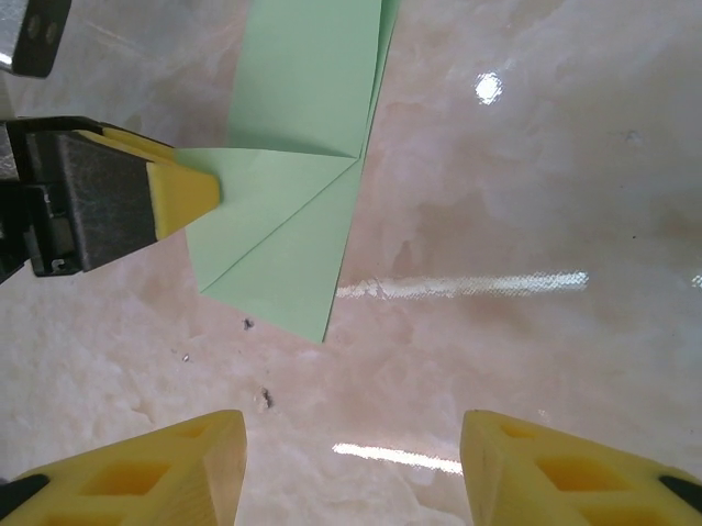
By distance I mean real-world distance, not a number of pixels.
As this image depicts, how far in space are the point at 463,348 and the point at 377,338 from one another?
4.0 centimetres

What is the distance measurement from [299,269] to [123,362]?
6.52 inches

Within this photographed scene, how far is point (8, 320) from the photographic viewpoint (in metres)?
0.392

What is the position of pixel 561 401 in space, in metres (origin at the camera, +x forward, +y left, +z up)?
(0.157, -0.078, -0.051)

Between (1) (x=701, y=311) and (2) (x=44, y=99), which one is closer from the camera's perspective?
(1) (x=701, y=311)

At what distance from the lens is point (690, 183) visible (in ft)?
0.461

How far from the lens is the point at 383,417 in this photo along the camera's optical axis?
0.636 feet

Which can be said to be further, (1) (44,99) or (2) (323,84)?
(1) (44,99)

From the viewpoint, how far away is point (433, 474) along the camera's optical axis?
0.181 m

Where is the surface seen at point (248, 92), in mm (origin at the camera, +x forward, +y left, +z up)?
(244, 58, 96)

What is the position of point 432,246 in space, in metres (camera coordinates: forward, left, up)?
(0.185, -0.035, 0.007)

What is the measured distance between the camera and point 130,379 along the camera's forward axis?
0.962ft

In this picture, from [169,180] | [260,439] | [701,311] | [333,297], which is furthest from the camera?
[260,439]

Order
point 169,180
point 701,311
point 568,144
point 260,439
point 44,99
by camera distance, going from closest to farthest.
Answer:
point 701,311 < point 568,144 < point 169,180 < point 260,439 < point 44,99

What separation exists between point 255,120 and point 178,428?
19.6 centimetres

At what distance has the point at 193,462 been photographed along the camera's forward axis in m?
0.067

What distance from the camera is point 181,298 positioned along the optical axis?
0.878 ft

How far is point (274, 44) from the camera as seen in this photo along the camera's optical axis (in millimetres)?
236

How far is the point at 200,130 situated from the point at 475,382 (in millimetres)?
213

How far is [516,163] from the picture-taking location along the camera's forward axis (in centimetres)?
16.9

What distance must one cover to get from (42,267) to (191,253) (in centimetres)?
9.4

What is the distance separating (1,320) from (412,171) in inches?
16.52

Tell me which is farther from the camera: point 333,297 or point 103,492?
point 333,297
